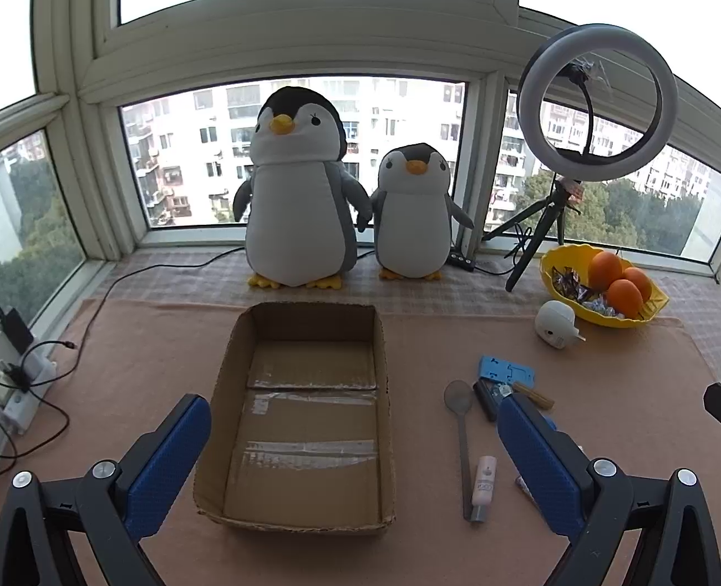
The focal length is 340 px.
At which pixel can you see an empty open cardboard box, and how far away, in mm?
(306, 416), 357 mm

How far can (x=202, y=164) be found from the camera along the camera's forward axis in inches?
22.34

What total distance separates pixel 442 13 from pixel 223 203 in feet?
1.69

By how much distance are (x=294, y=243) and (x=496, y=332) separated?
1.055 ft

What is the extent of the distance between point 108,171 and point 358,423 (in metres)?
0.63

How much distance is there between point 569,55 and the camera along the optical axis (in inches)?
10.19

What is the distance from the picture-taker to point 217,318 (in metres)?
0.48

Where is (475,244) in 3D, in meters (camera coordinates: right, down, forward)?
(0.215, -0.090, 0.609)

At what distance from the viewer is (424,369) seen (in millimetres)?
417

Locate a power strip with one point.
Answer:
(20, 410)

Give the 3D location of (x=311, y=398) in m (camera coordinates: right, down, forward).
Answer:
(-0.056, 0.121, 0.375)

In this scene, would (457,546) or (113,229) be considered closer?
(457,546)

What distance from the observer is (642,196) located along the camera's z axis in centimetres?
57.5

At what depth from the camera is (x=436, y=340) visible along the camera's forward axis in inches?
17.93

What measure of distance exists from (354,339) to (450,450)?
0.614 feet

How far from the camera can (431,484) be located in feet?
0.99

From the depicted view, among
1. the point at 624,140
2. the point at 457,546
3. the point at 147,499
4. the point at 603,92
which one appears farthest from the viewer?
the point at 624,140

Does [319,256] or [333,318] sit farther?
[319,256]

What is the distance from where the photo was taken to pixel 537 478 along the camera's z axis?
7.5 cm
